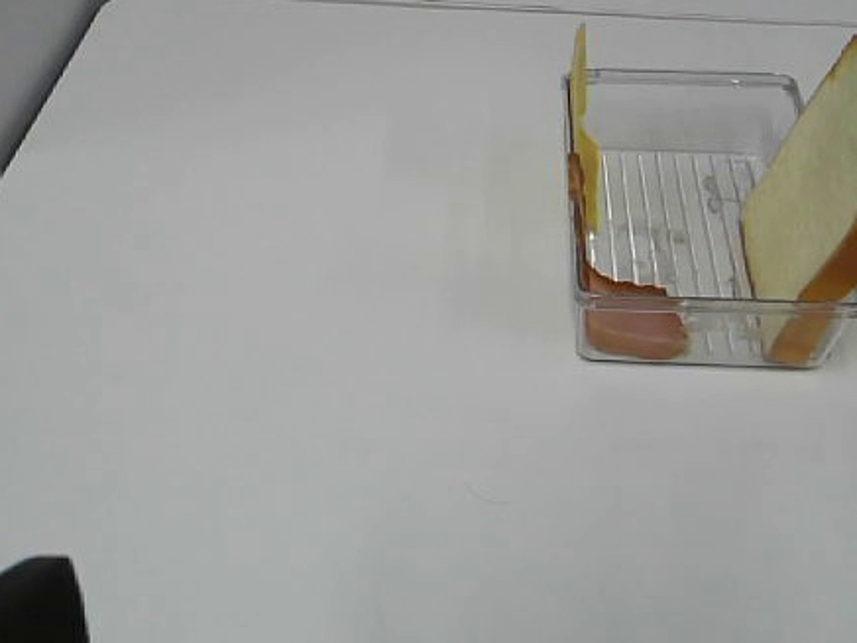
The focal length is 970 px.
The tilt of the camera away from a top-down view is 44°.
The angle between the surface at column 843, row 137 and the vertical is 10°.
